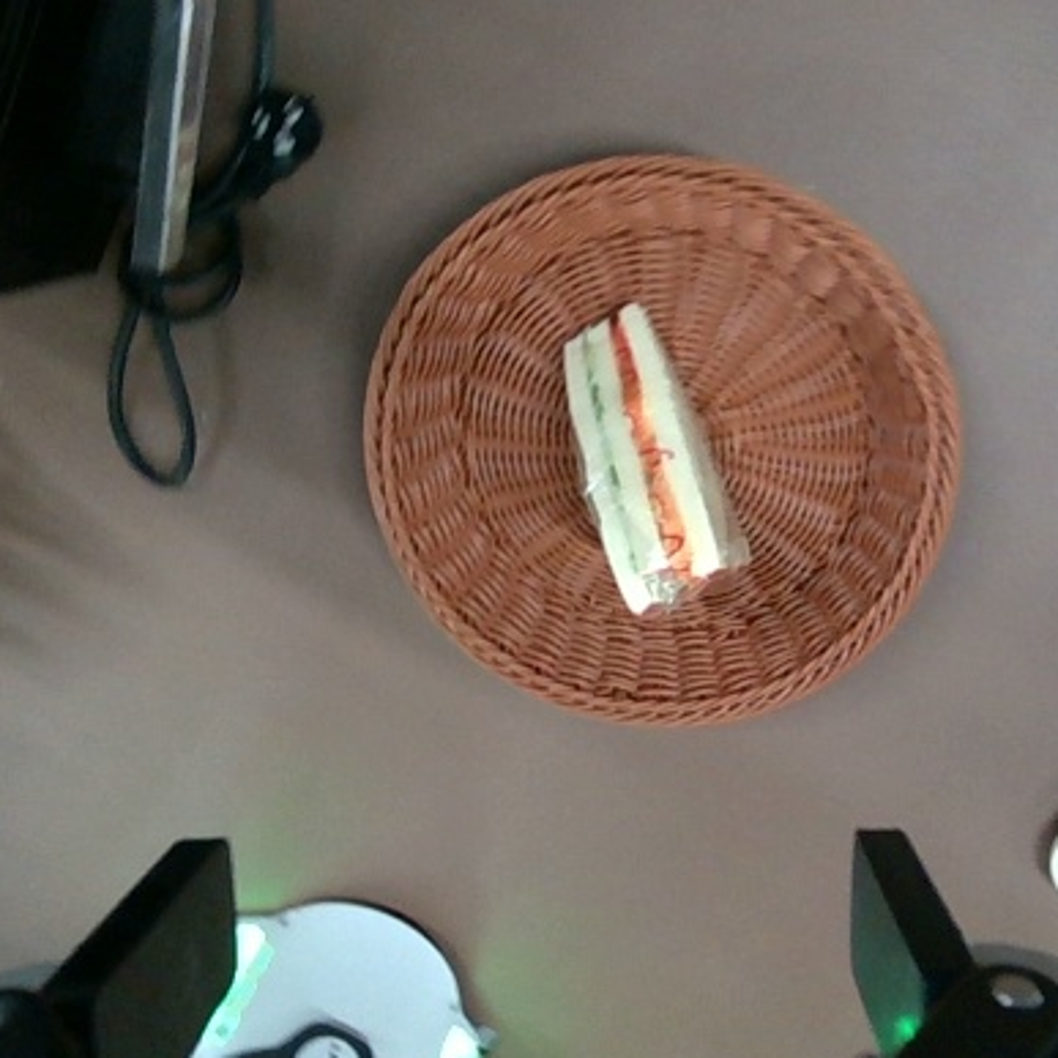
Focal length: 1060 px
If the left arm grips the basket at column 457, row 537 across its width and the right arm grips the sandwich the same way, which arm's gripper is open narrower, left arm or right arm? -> right arm
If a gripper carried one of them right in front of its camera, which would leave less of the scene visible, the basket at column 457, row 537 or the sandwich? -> the basket
